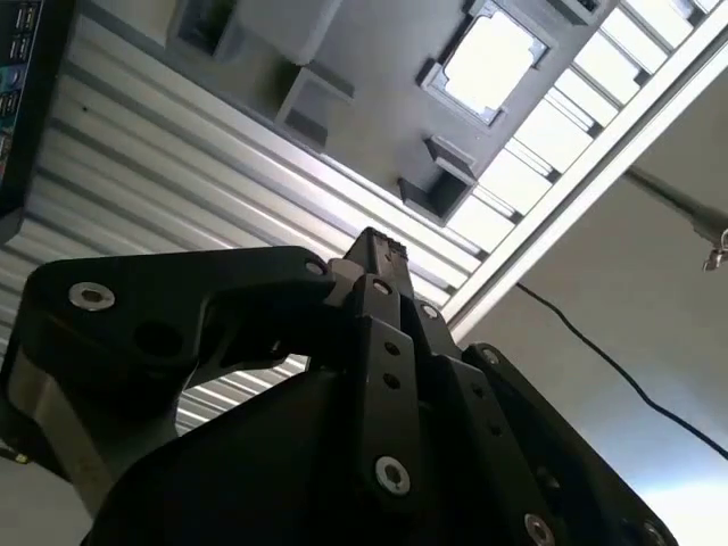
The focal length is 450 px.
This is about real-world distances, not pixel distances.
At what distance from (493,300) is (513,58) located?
0.631 feet

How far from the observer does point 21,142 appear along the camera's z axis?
286mm

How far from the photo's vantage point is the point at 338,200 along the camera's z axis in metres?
0.334

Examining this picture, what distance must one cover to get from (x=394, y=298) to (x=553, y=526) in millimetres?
62

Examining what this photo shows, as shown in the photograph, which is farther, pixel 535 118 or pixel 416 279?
pixel 416 279

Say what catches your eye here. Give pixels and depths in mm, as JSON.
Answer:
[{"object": "bright square", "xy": [490, 57], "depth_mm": 265}]

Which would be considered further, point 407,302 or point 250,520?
point 407,302

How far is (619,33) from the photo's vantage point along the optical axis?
0.277 meters

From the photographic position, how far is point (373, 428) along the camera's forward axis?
0.069 metres

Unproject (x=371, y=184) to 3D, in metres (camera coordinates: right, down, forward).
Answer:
(0.006, -0.064, 0.330)

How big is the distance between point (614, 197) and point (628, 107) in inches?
11.93

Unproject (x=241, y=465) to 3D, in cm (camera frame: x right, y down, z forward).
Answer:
(-1.7, 2.7, 6.3)

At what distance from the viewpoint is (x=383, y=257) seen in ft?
0.461

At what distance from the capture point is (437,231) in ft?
1.156

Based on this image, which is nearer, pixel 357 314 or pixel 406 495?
pixel 406 495

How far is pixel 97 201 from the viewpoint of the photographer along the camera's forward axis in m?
0.330

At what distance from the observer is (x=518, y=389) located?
10.6 cm

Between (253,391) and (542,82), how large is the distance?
0.359m
